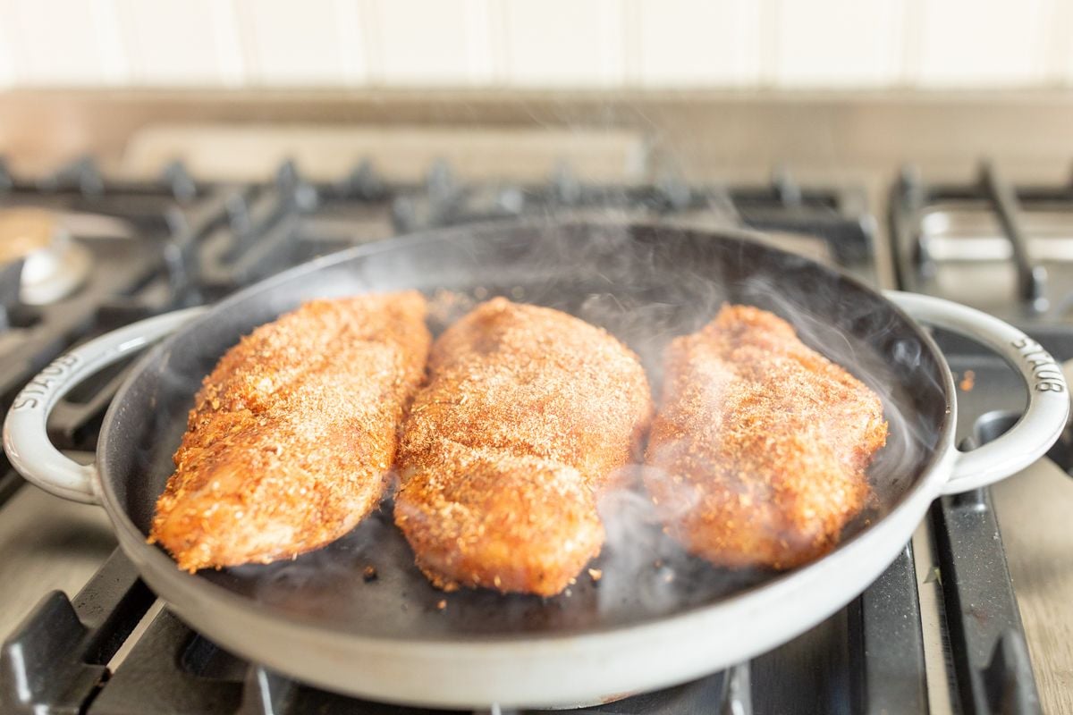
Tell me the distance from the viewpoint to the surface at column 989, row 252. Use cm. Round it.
66
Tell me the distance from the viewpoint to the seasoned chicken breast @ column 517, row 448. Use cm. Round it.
46
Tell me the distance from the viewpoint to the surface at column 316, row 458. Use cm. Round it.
46
